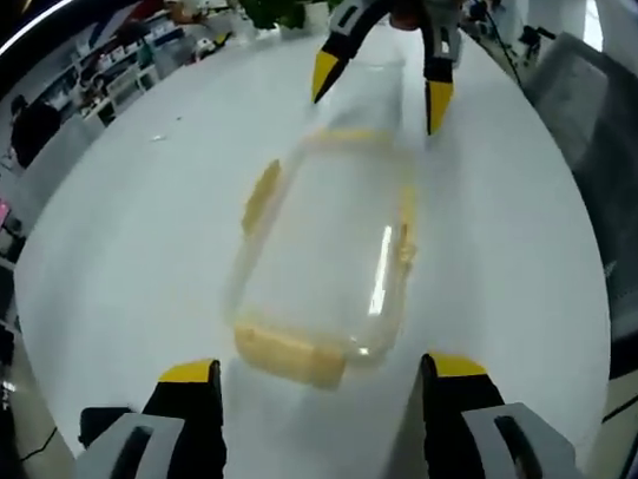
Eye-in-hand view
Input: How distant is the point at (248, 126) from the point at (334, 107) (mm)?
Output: Straight line: 107 millimeters.
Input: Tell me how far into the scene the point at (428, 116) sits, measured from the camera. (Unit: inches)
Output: The depth is 7.2 inches.
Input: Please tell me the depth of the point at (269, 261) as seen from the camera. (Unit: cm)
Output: It's about 16.8 centimeters away.
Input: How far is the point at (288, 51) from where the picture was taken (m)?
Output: Looks like 0.492 meters.
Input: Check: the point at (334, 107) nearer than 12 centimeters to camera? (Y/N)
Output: N.
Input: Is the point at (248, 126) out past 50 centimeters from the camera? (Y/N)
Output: N.
